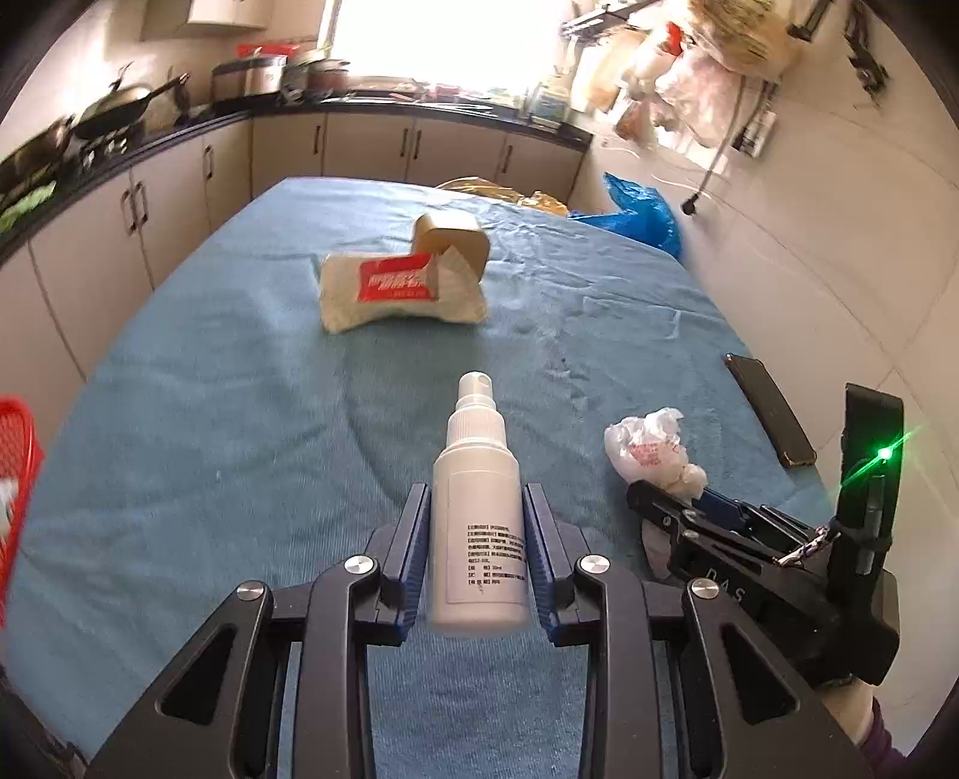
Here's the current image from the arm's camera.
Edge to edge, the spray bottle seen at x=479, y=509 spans 2.7 centimetres.
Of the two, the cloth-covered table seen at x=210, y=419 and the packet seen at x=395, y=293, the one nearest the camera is the cloth-covered table.
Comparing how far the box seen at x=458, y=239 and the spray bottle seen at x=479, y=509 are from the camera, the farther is the box.
